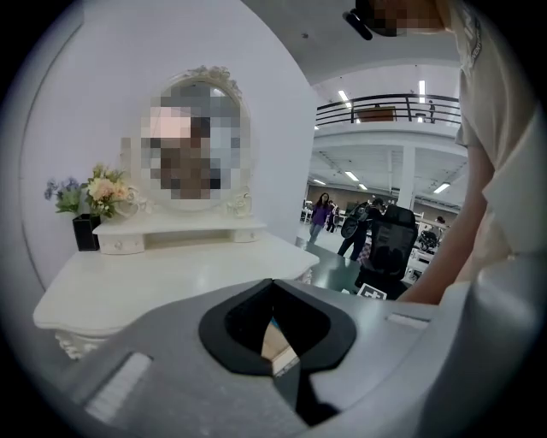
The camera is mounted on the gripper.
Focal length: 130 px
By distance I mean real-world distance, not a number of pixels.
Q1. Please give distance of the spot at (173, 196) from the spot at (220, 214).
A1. 24.8 cm

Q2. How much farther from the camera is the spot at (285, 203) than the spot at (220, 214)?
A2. 35.8 cm

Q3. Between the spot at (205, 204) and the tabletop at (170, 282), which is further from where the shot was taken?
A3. The spot at (205, 204)

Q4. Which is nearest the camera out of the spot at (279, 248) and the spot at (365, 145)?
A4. The spot at (279, 248)

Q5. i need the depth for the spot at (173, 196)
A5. 48.2 cm

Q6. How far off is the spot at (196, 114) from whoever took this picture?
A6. 46.6 cm

